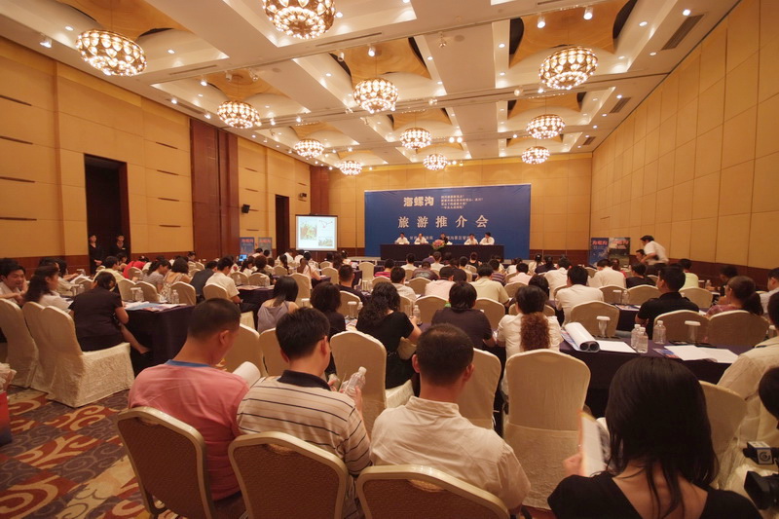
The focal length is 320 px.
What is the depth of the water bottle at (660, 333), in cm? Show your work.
Opposite edges: (660, 320), (659, 344)
Actual size ≈ 19.3 cm
Size in the image = √((660 − 659)² + (344 − 320)²) = 24 px
Distance from the camera = focal length × actual size ÷ size in the image = 320 × 19.3 ÷ 24 = 257.3 cm
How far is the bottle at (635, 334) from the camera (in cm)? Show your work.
Opposite edges: (637, 323), (632, 347)
Actual size ≈ 18.7 cm
Size in the image = √((637 − 632)² + (347 − 323)²) = 25 px
Distance from the camera = focal length × actual size ÷ size in the image = 320 × 18.7 ÷ 25 = 239.4 cm
